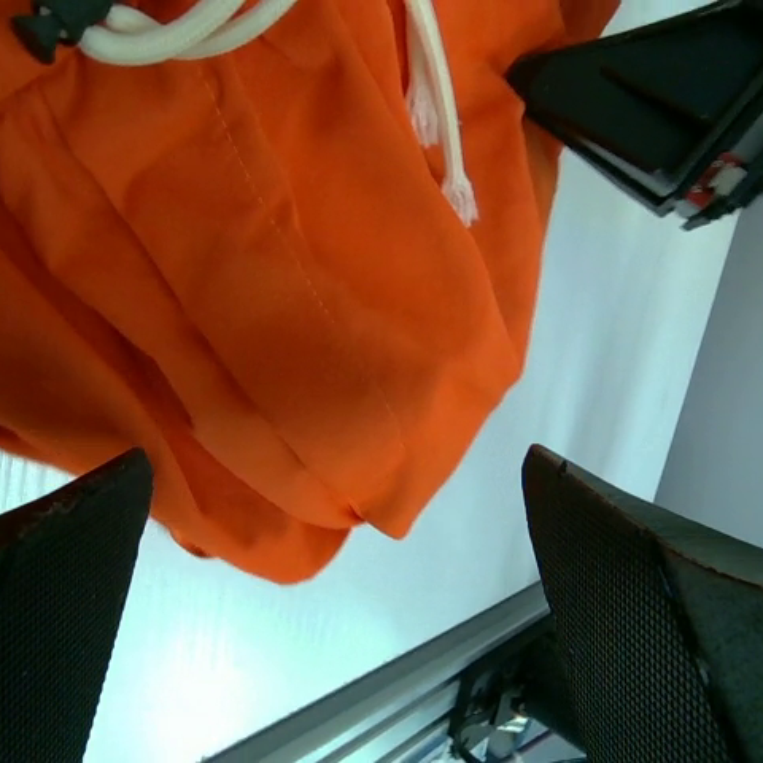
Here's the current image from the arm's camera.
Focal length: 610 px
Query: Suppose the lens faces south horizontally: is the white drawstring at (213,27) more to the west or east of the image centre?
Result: east
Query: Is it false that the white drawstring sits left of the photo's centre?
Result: no
